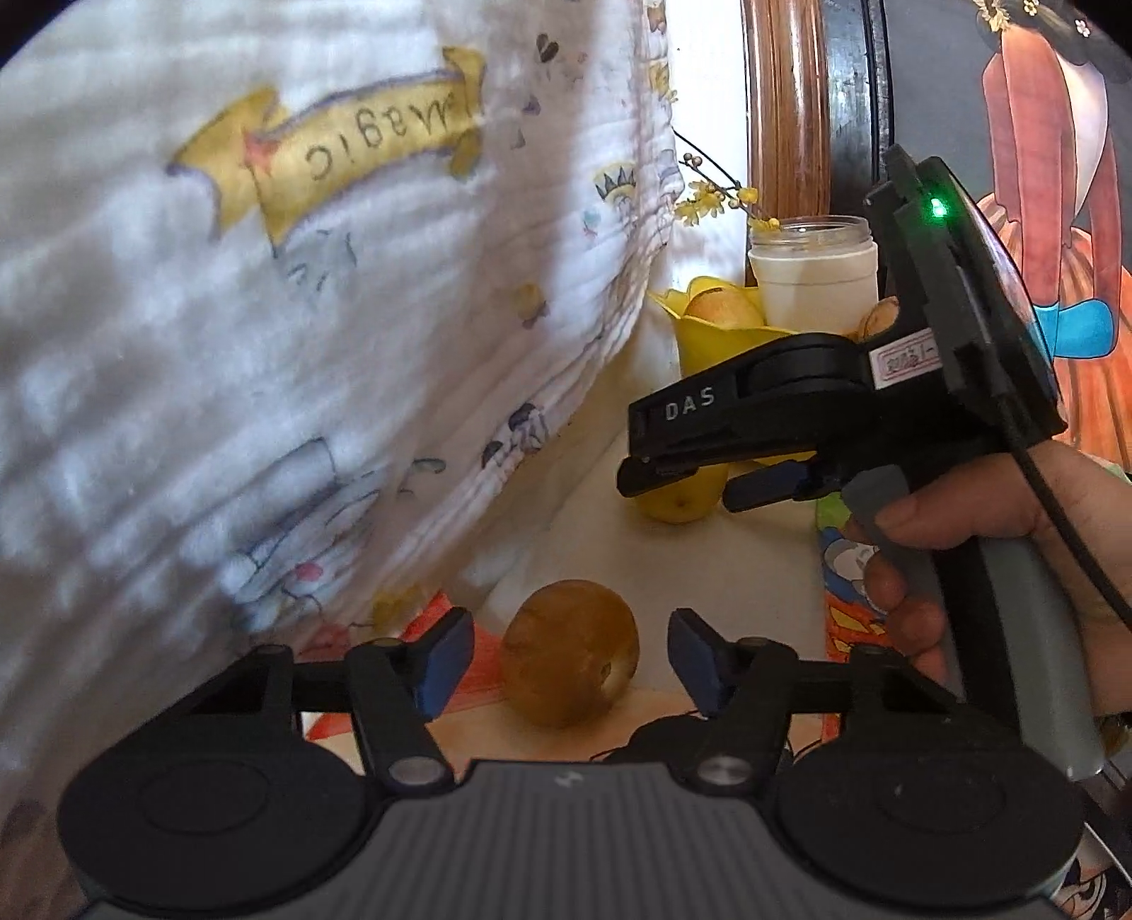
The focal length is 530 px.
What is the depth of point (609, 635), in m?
0.158
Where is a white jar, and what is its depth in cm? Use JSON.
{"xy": [815, 266], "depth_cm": 24.8}
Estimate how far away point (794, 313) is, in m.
0.273
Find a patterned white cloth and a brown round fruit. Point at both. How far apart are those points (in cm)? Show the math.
Patterned white cloth: at (320, 260), depth: about 6.1 cm
Brown round fruit: at (572, 647), depth: about 15.4 cm
Offset across the image: about 8.6 cm
Depth offset = 15.4 - 6.1 = 9.3 cm
Total distance = sqrt(offset across the image^2 + depth offset^2) = sqrt(8.6^2 + 9.3^2) = 12.7 cm
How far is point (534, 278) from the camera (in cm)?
17.9
